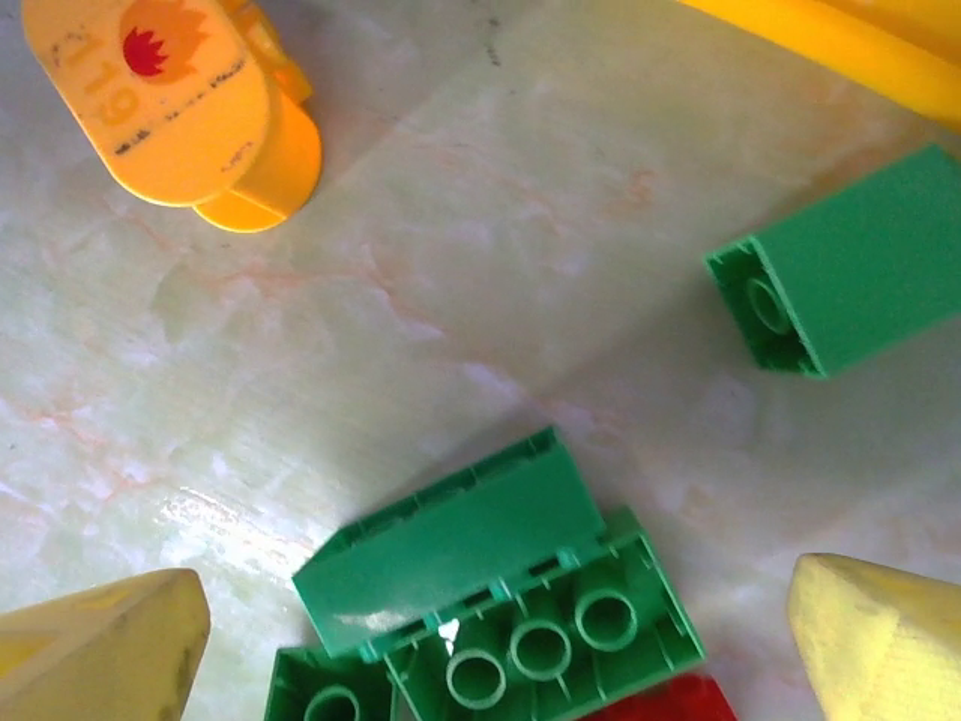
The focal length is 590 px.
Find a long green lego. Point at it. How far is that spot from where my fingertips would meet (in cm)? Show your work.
Where the fingertips would meet: pixel (495, 590), depth ~ 9.3 cm
Long green lego: pixel (846, 278), depth ~ 11.1 cm
Forward = object depth - fingertip depth = 11.1 - 9.3 = 1.8 cm
Right of the fingertips ~ 6.7 cm
Down from the fingertips ~ -5.2 cm
Straight-line distance = sqrt(forward**2 + right**2 + down**2) = sqrt(1.8**2 + 6.7**2 + (-5.2)**2) = 8.7 cm
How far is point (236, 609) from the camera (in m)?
0.15
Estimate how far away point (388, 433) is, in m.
0.15
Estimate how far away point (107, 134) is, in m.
0.12
